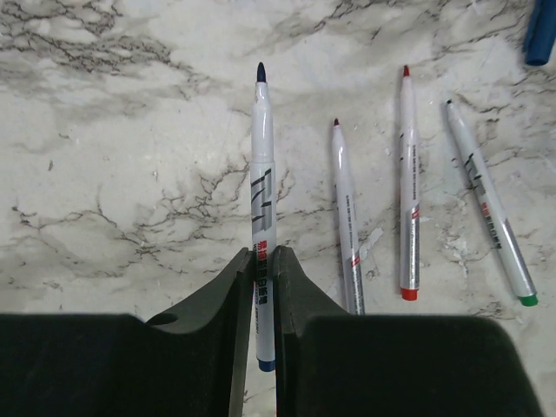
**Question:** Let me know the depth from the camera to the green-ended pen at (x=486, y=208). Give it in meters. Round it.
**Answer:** 0.19 meters

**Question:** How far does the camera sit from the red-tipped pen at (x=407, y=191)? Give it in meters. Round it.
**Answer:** 0.19 meters

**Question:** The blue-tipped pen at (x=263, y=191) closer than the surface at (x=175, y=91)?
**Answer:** yes

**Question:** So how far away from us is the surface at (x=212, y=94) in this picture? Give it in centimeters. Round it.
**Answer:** 20 centimeters

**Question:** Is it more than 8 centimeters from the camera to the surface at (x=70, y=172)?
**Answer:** yes

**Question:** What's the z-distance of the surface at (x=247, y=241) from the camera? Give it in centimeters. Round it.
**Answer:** 21 centimeters

